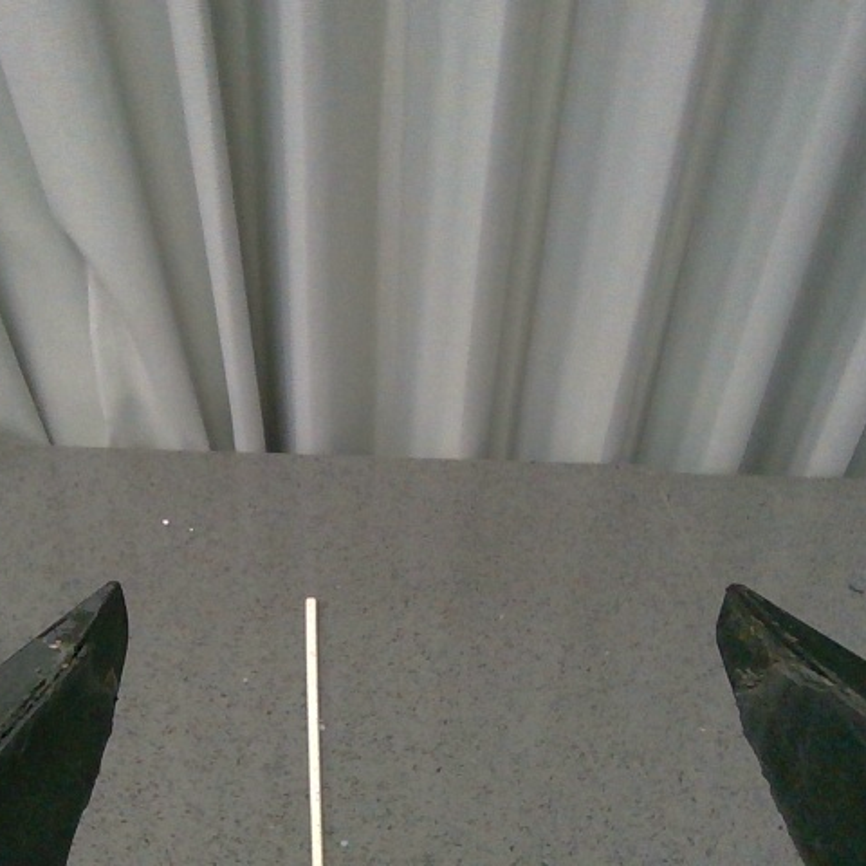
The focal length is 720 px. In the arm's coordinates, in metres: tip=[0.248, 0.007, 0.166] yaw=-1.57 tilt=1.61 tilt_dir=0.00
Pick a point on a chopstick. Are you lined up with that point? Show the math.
Chopstick: pixel (313, 729)
Spot straight below the gripper: below the image
Offset right in the image ≈ -0.034 m
Offset up in the image ≈ 0.208 m
Image right, in the arm's axes = (cos(yaw), sin(yaw)) = (cos(-1.57), sin(-1.57)) = (0.001, -1.000)
Image up, in the arm's axes = (-sin(yaw), cos(yaw)) = (1.000, 0.001)
Move = offset right × image right + offset up × image up = -0.034 × (0.001, -1.000) + 0.208 × (1.000, 0.001) = (0.208, 0.034) m
Target = tip + move = (0.248, 0.007) + (0.208, 0.034) = (0.456, 0.041) m
Length of the move = √(0.208² + 0.034²) = 0.211 m
Lined up (within 0.02 m)? 0.211 ≥ 0.02, so no
